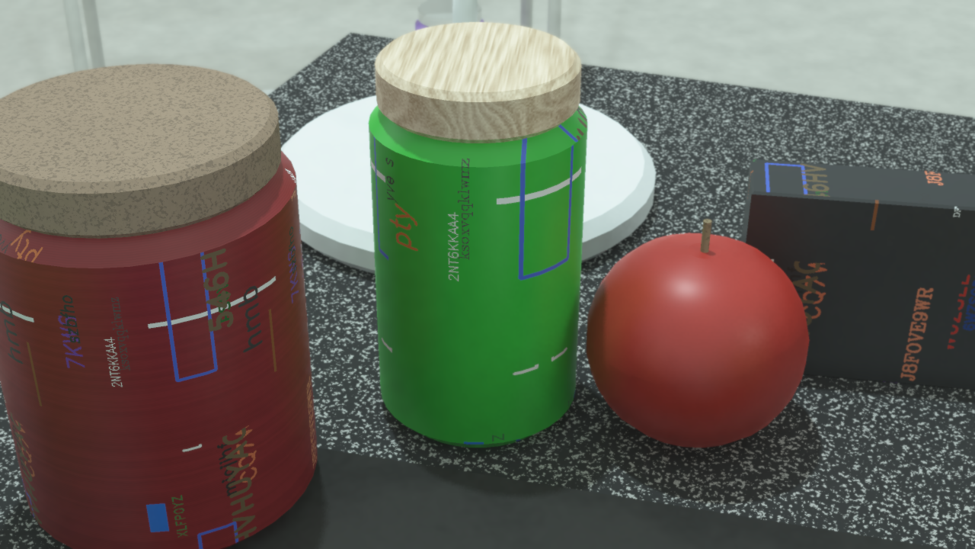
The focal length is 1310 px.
- depth from camera for the jar at pixel x=477, y=229
A rough figure will do. Reply in plain English.
- Depth: 37 cm.
- How much larger is the depth of the surface at x=561, y=86 than that of the surface at x=193, y=194? A rough figure will do. Reply in plain English.
- My estimate is 5 cm.
- Given the surface at x=30, y=68 and the surface at x=948, y=355, return the one farther from the camera. Reply in plain English.
- the surface at x=30, y=68
- Looking at this photo, what's the depth of the surface at x=14, y=2? A rough figure will do. Reply in plain English.
- I'd estimate 262 cm.
